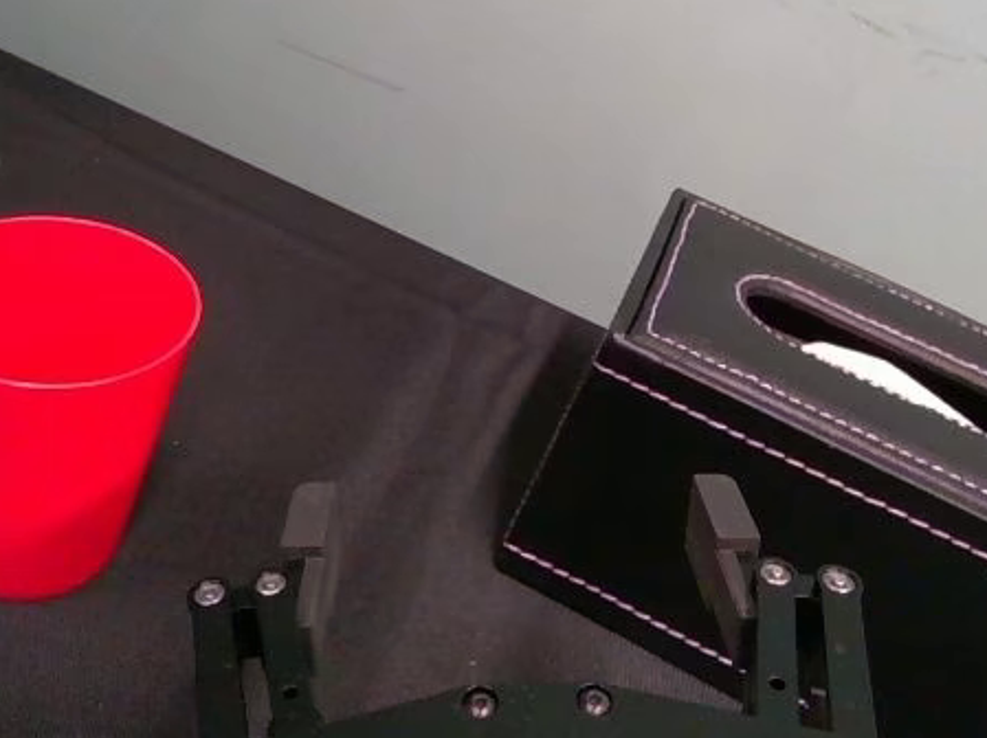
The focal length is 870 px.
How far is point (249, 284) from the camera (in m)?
0.361
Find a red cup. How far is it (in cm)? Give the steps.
Pixel: (47, 328)
Endpoints: (30, 215), (99, 569)
Apparent size = sqrt((99 - 30)^2 + (569 - 215)^2) = 361 px
True size: about 9.3 cm
Distance from the camera = focal length * true size / apparent size = 870 * 9.3 / 361 = 22.4 cm
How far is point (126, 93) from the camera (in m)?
0.810
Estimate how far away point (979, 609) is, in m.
0.220
